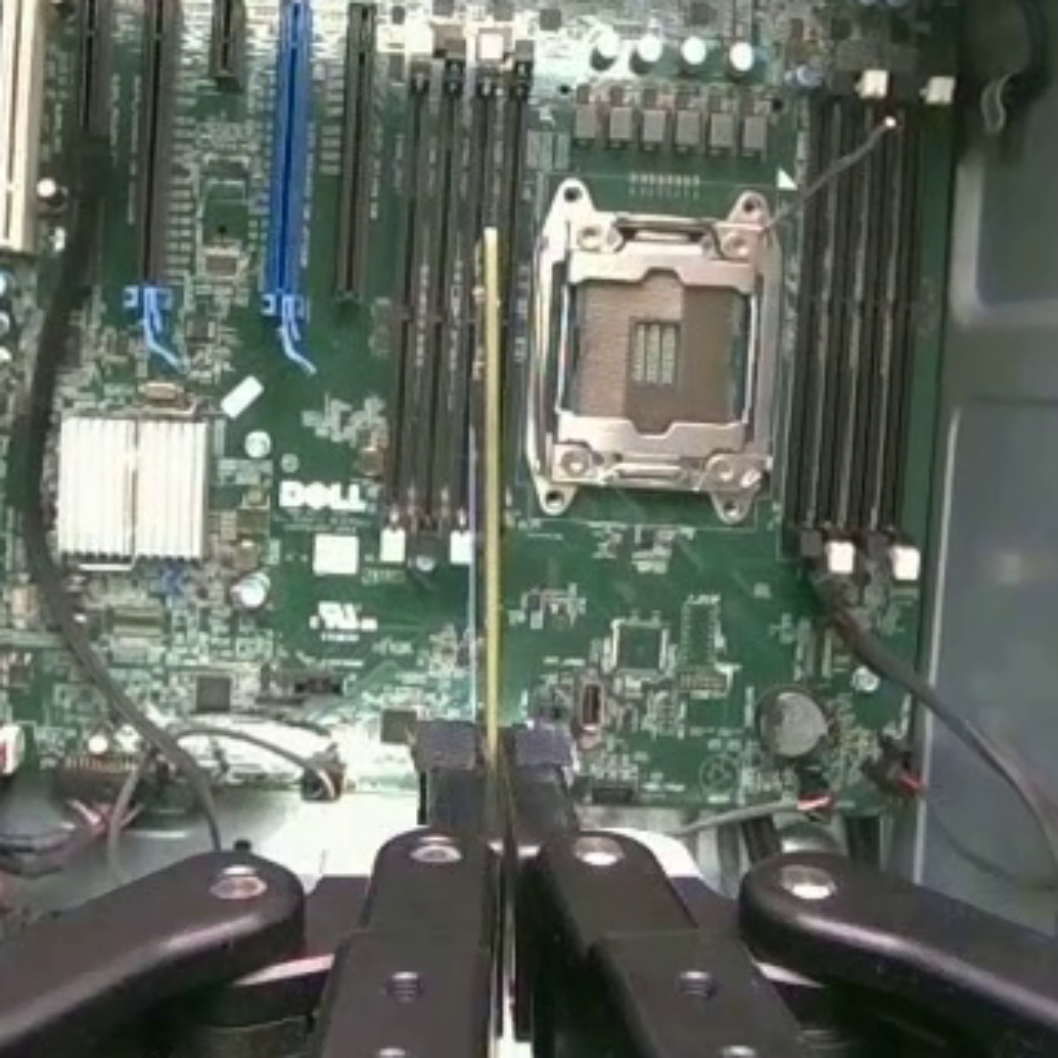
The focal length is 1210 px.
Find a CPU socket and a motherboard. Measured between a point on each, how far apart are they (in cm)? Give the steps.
CPU socket: pixel (651, 305), depth ≈ 37.4 cm
Motherboard: pixel (529, 200), depth ≈ 37.4 cm
Gap in the image plane ≈ 5.0 cm
Depth gap = 37.4 − 37.4 = 0.0 cm
Total distance = √(gap in the image plane² + depth gap²) = √(5.0² + 0.0²) = 5.0 cm
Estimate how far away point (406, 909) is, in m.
0.097
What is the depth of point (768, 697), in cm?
38.1
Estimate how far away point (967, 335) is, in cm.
36.8
